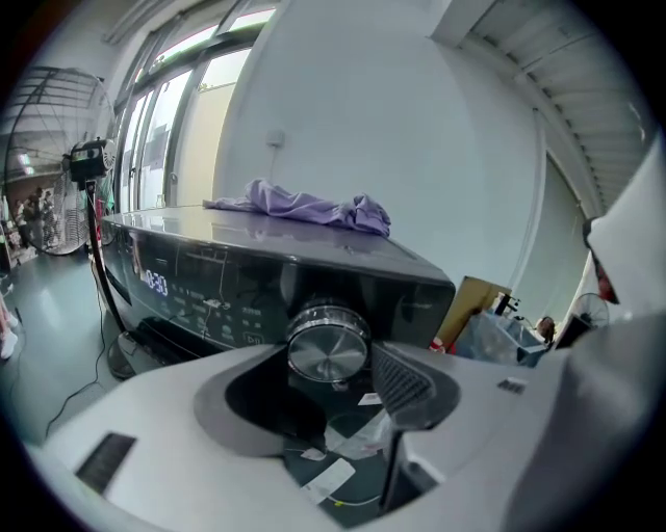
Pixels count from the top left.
the spot at (x=440, y=334) or the spot at (x=328, y=348) nearer to camera

spot at (x=328, y=348)

Tell me the distance from the viewpoint to the spot at (x=421, y=290). (in mm)

110

Which is the more distant of the spot at (x=401, y=207) and the round silver dial?

spot at (x=401, y=207)

